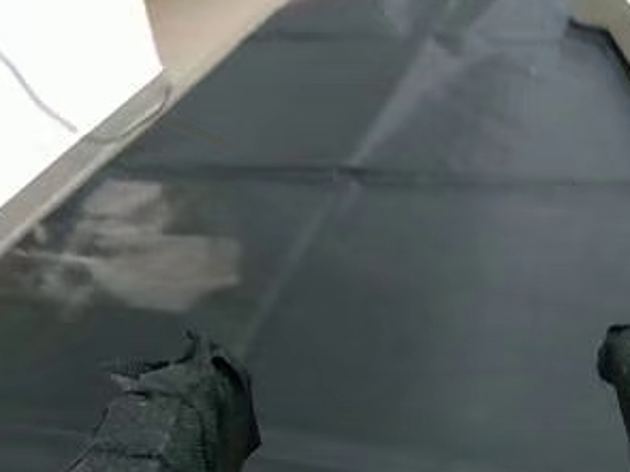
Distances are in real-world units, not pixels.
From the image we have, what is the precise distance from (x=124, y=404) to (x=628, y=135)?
0.377m

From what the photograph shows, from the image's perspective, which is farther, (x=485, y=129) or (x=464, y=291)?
(x=485, y=129)

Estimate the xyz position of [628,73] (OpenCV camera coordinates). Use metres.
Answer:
(0.175, -0.090, 0.478)

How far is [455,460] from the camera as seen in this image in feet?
0.809

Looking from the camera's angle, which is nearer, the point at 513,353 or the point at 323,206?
the point at 513,353

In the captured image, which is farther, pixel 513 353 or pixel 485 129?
pixel 485 129

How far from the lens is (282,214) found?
0.390m

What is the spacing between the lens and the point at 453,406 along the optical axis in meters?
0.266

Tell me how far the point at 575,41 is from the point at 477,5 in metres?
0.110

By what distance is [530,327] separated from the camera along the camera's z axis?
29.6 cm

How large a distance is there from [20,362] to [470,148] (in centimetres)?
22.9

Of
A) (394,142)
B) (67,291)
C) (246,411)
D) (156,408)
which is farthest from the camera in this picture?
(394,142)

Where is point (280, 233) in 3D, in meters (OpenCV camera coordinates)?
(-0.014, -0.001, 0.375)

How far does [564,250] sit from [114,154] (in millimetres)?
251

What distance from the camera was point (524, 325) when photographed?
298 mm

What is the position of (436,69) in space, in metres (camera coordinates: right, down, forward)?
(0.073, -0.099, 0.522)

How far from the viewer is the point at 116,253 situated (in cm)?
38.1

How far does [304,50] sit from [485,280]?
30.3 cm

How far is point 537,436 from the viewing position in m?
0.250

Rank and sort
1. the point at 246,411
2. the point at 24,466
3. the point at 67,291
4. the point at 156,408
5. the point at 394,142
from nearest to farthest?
the point at 156,408 → the point at 246,411 → the point at 24,466 → the point at 67,291 → the point at 394,142

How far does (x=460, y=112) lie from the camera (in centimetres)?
46.4

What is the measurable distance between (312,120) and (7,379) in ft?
0.751

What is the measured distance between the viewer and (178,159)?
45.9 cm
